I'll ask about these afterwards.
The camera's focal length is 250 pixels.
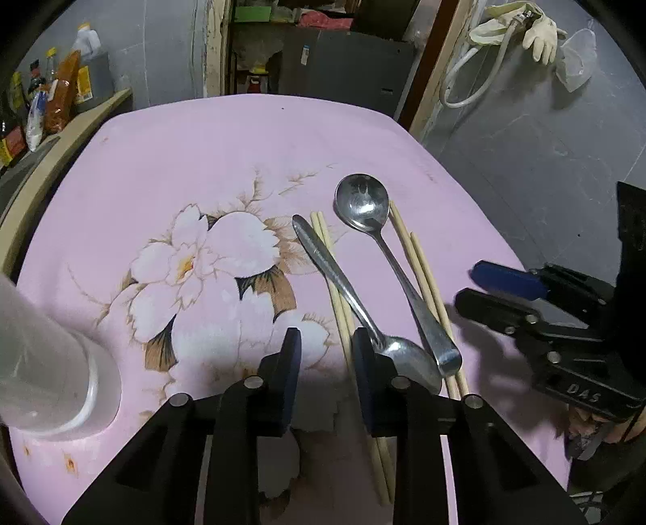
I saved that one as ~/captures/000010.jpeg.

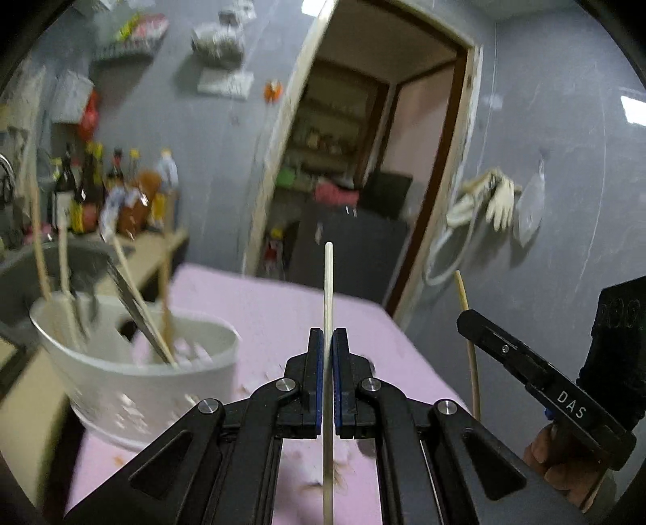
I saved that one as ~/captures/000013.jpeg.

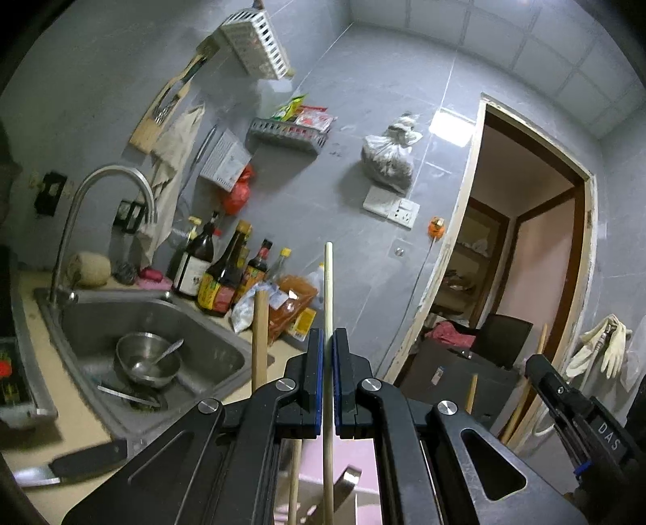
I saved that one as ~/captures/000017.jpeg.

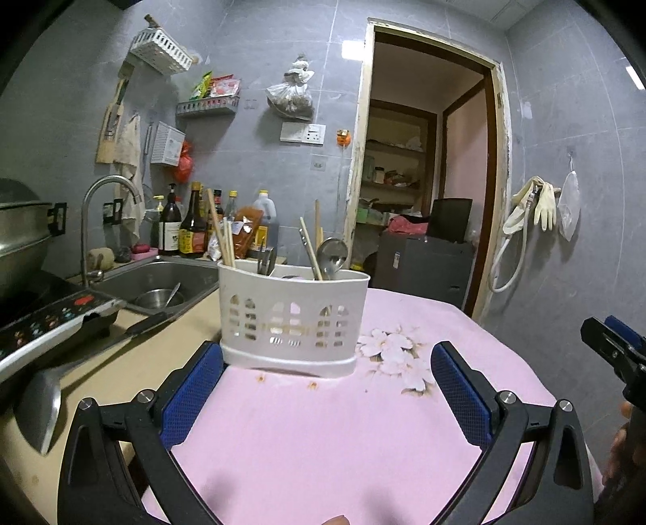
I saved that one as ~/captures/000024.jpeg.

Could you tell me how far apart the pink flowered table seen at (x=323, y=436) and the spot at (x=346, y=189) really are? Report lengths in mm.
878

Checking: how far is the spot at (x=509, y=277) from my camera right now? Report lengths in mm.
946

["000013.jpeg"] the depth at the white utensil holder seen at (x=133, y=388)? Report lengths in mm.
116

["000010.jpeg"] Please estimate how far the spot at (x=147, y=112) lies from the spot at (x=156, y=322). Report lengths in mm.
320

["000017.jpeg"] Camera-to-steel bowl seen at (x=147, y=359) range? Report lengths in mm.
461

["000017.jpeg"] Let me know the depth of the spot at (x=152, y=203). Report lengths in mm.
309

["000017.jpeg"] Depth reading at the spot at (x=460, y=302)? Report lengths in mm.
1905

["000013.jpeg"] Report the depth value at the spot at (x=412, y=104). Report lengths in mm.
1455

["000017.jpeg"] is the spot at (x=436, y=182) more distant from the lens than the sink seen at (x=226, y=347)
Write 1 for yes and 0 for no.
1

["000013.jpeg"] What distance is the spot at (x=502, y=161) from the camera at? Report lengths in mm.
756

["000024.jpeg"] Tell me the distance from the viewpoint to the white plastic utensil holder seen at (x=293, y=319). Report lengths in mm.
277

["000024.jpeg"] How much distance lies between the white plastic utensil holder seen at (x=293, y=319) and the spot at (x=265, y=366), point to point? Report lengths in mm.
76

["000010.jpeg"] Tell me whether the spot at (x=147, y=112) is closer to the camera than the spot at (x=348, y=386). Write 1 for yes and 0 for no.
0

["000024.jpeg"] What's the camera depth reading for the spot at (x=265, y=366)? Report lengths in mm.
290

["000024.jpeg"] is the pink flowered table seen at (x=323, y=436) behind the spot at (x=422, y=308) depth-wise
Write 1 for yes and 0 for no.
0

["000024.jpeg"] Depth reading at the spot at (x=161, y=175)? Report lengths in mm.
779

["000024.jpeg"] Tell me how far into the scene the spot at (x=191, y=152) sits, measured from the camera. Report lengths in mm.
885

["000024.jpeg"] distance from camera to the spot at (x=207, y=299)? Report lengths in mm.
473

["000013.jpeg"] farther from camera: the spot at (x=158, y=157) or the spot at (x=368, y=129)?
spot at (x=368, y=129)

